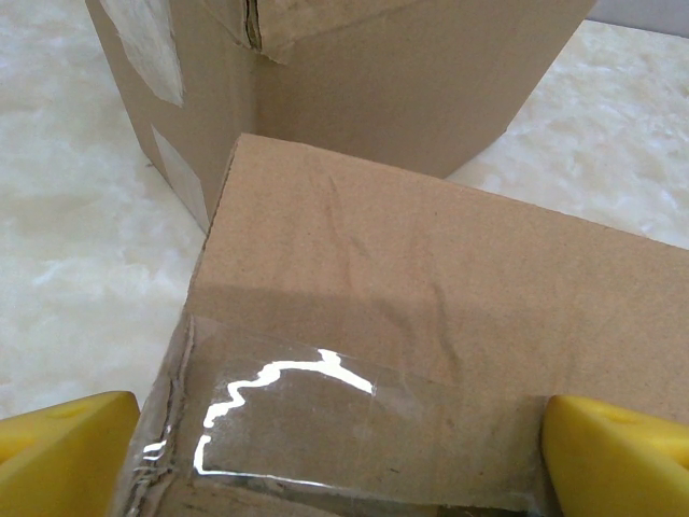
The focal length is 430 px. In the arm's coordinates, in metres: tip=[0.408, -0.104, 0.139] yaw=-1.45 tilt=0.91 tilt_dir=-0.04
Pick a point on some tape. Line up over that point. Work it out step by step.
Tape: pixel (142, 22)
Where the gripper would land: (341, 416)
Offset right in the image: about -0.064 m
Offset up in the image: about 0.117 m
Image right, in the arm's axes = (cos(yaw), sin(yaw)) = (cos(-1.45), sin(-1.45)) = (0.121, -0.993)
Image up, in the arm's axes = (-sin(yaw), cos(yaw)) = (0.993, 0.121)
Move = offset right * image right + offset up * image up = -0.064 * (0.121, -0.993) + 0.117 * (0.993, 0.121) = (0.108, 0.078) m
Target = tip + move = (0.408, -0.104) + (0.108, 0.078) = (0.516, -0.026) m
Distance to move = sqrt(0.108^2 + 0.078^2) = 0.133 m
Lined up before moving (within 0.02 m)? 0.133 >= 0.02, so no
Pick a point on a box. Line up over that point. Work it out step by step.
Box: pixel (410, 85)
Where the gripper would land: (341, 416)
Offset right in the image: about 0.027 m
Offset up in the image: about 0.113 m
Image right, in the arm's axes = (cos(yaw), sin(yaw)) = (cos(-1.45), sin(-1.45)) = (0.121, -0.993)
Image up, in the arm's axes = (-sin(yaw), cos(yaw)) = (0.993, 0.121)
Move = offset right * image right + offset up * image up = 0.027 * (0.121, -0.993) + 0.113 * (0.993, 0.121) = (0.115, -0.013) m
Target = tip + move = (0.408, -0.104) + (0.115, -0.013) = (0.523, -0.117) m
Distance to move = sqrt(0.115^2 + (-0.013)^2) = 0.116 m
Lined up before moving (within 0.02 m)? 0.116 >= 0.02, so no
